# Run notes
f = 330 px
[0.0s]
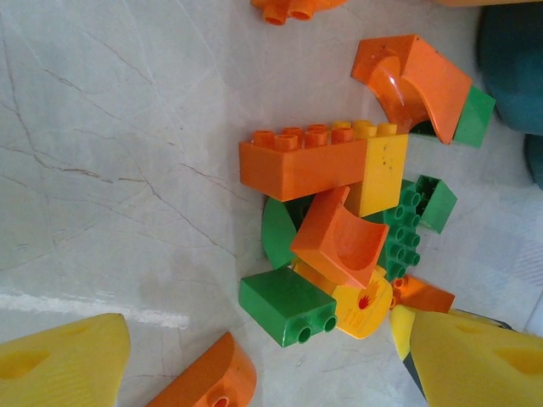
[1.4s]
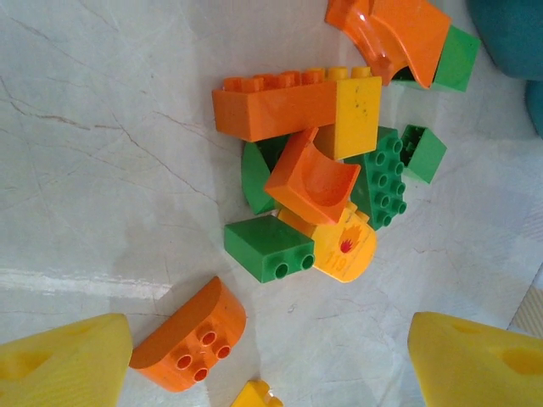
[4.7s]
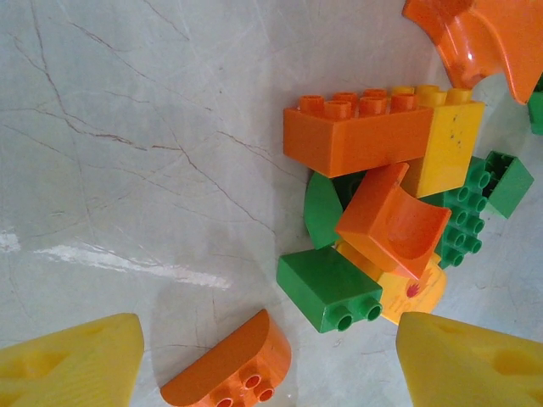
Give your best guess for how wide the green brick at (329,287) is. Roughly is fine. 4 cm.
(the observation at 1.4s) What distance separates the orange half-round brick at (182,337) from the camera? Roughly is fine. 17 cm.
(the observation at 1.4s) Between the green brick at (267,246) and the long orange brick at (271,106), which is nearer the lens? The long orange brick.
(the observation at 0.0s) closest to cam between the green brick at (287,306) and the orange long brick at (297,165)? The orange long brick.
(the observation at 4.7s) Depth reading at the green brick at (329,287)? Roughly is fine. 14 cm.
